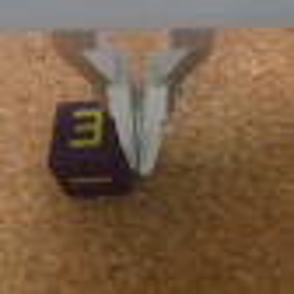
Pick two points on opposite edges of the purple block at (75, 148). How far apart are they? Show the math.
Physical size ≈ 3.2 cm
Edges: (50, 148), (120, 148)
Apparent size = 120 - 50 = 70 px
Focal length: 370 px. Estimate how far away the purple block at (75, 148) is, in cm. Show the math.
Depth = focal length * physical size / apparent size = 370 * 3.2 / 70 = 16.9 cm
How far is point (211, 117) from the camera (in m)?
0.214
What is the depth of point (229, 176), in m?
0.193
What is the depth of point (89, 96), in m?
0.231
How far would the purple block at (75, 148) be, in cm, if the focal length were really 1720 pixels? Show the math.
Depth = focal length * physical size / apparent size = 1720 * 3.2 / 70 = 78.6 cm
